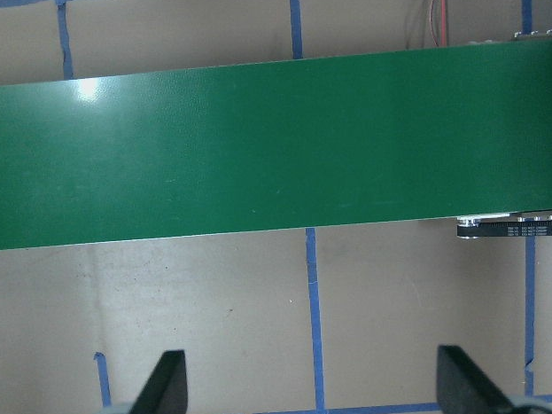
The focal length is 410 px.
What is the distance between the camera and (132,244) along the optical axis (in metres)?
0.454

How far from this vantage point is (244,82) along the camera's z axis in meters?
0.361

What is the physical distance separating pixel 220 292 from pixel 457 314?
0.865ft

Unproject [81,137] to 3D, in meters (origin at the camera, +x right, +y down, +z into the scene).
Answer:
(-0.175, -0.062, 0.371)

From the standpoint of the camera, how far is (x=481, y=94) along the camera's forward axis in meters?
0.357

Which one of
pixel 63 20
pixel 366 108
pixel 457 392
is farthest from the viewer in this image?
pixel 63 20

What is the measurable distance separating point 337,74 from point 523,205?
202 millimetres

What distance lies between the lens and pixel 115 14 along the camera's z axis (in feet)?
1.400

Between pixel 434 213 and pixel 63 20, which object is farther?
pixel 63 20

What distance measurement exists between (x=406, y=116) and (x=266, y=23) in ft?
0.581

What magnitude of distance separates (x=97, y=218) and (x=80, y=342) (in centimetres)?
18.1

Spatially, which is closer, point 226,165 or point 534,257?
point 226,165

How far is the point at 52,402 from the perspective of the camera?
1.567 ft

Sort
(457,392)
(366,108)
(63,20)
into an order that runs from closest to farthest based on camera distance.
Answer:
1. (457,392)
2. (366,108)
3. (63,20)

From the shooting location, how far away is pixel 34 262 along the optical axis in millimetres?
459

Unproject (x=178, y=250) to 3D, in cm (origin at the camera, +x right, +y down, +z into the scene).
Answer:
(-10.7, 4.8, 45.3)

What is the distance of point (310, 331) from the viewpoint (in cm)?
46.0

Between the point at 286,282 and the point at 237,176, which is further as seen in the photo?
the point at 286,282

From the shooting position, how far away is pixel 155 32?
0.428m

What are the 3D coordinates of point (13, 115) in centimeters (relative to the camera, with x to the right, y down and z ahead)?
(-23.6, -8.2, 37.1)

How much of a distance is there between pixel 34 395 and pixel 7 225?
0.749ft

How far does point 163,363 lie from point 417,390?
1.364 ft

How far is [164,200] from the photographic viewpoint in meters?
0.374
